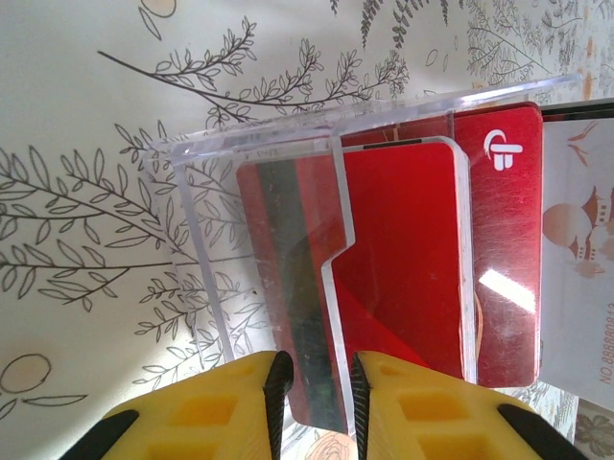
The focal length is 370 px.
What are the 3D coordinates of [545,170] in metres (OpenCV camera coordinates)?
(0.068, -0.018, 0.107)

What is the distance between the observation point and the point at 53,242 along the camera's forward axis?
0.255ft

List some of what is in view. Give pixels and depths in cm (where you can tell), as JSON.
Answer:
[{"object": "clear plastic stand", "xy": [268, 163]}, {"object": "red card", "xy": [404, 259], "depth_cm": 8.6}]

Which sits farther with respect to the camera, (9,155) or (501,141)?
(501,141)

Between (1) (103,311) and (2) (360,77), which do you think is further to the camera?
(2) (360,77)

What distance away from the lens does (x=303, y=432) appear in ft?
0.450

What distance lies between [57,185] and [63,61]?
2.5cm

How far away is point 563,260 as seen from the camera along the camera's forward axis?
0.371 ft

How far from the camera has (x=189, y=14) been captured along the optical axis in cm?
9.3

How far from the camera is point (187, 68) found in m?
0.094

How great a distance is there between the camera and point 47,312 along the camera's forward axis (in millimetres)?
78

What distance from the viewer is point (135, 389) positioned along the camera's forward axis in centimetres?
9.3

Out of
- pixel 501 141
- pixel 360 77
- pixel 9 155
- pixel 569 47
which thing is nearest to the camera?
pixel 9 155

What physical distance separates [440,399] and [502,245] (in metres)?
0.057

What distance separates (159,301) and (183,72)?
58mm

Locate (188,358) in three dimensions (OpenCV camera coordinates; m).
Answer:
(-0.033, 0.035, 0.102)

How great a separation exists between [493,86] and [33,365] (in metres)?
0.241

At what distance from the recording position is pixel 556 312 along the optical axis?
12.1cm
